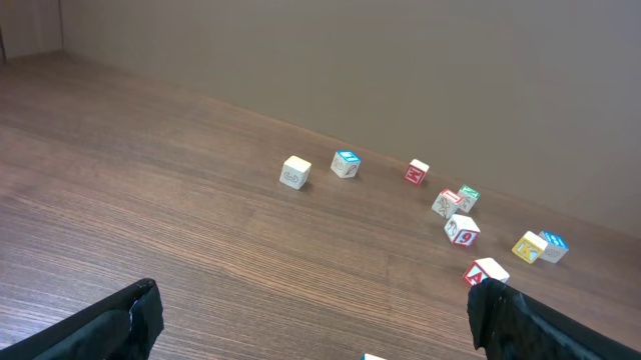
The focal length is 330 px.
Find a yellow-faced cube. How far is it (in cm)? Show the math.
Pixel: (528, 249)
Opposite edges: (522, 258), (537, 236)
Apparent size = √((537 - 522)² + (258 - 236)²) = 27 px
Physical size ≈ 3.8 cm
Distance = focal length · physical size / apparent size = 330 · 3.8 / 27 = 46.4 cm
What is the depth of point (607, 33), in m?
0.486
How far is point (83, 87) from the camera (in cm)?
50.7
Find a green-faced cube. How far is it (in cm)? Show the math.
Pixel: (471, 195)
Opposite edges: (459, 208), (472, 188)
Apparent size = √((472 - 459)² + (208 - 188)²) = 24 px
Physical size ≈ 3.9 cm
Distance = focal length · physical size / apparent size = 330 · 3.9 / 24 = 53.6 cm
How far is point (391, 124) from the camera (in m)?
0.600
